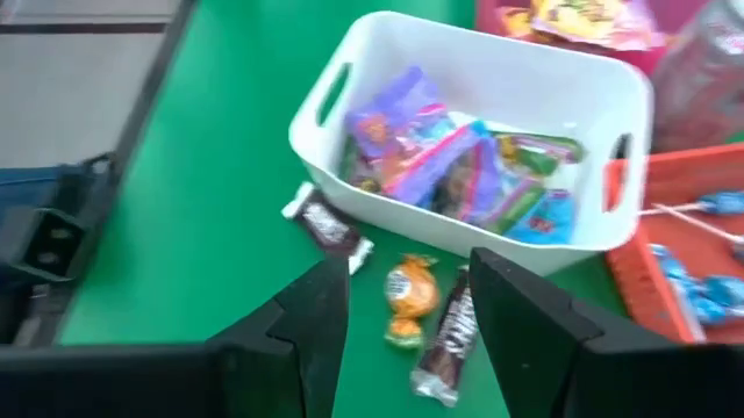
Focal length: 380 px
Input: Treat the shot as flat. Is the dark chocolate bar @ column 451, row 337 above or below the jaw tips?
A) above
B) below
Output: B)
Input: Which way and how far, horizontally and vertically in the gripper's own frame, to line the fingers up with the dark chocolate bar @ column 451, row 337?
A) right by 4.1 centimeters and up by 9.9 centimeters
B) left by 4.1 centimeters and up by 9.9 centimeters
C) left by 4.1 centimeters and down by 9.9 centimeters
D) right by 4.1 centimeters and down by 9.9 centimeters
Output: D)
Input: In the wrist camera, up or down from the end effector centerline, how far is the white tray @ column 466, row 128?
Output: Up by 1.9 centimeters
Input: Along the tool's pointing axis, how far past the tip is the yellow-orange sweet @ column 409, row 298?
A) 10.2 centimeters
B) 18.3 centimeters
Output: A)
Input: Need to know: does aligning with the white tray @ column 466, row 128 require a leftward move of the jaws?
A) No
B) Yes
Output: A)
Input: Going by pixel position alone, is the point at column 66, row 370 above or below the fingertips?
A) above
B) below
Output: B)
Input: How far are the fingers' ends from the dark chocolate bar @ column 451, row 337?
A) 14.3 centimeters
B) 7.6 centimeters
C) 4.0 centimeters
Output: A)
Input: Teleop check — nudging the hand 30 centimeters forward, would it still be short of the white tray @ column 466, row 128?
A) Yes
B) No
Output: B)
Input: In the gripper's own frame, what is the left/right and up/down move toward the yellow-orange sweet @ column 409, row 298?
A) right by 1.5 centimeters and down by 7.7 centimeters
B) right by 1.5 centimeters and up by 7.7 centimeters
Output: A)
